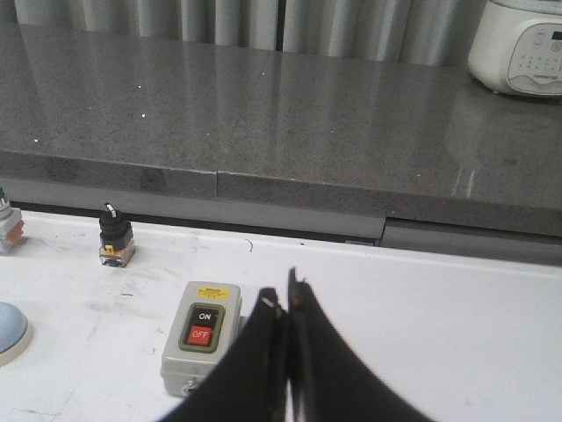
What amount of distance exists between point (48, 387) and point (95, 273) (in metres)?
0.15

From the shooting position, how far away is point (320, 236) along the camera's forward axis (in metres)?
0.60

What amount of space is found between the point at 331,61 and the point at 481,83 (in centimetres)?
33.2

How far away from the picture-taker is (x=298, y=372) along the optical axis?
81mm

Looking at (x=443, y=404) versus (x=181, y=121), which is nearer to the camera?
(x=443, y=404)

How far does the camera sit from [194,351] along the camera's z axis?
36.9cm

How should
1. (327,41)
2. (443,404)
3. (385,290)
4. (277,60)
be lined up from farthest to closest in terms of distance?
(327,41), (277,60), (385,290), (443,404)

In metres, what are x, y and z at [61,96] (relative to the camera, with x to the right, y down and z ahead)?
(-0.351, -0.169, 0.707)

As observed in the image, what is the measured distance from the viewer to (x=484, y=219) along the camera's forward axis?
54.2cm

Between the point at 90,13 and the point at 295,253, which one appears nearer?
the point at 295,253

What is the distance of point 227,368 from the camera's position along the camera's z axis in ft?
0.24

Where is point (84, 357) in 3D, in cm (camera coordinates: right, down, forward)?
(-18.4, 14.8, 41.4)

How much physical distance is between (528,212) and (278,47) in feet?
2.44

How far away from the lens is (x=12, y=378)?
39.0 cm

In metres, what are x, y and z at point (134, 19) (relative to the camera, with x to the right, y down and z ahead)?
(-0.354, -0.446, 1.075)

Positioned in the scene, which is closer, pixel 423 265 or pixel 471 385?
pixel 471 385

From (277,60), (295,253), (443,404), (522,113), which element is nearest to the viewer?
(443,404)

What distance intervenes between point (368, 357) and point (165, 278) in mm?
244

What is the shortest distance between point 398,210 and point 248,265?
201mm

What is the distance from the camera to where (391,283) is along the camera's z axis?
0.53 m

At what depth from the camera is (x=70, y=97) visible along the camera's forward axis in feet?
2.32

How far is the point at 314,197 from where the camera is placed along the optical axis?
1.795 feet

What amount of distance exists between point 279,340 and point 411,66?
1.06 metres
